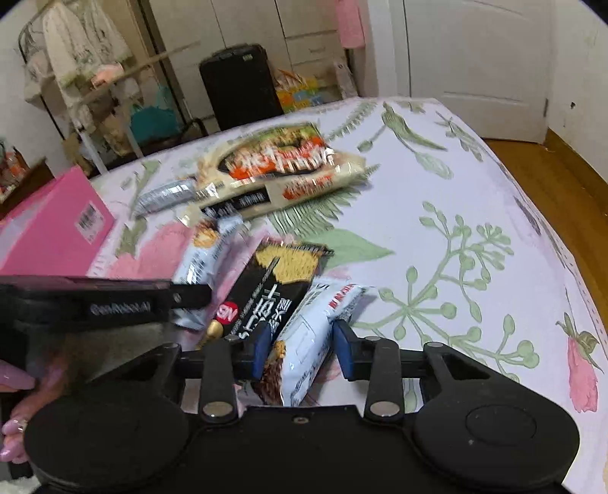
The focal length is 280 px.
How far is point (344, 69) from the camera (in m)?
1.382
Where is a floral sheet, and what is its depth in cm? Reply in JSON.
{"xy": [465, 265], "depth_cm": 18.3}
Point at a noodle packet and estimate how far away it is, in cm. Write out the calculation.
Pixel: (300, 349)
Edges: (285, 326), (328, 351)
Size in the image = sqrt((328 - 285)^2 + (351 - 326)^2) = 50 px
Actual size: about 2.6 cm
Depth = focal length * actual size / size in the image = 280 * 2.6 / 50 = 14.6 cm
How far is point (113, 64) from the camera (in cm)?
108.8
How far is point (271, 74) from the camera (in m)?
1.447
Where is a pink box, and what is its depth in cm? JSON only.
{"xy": [76, 217], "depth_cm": 27.9}
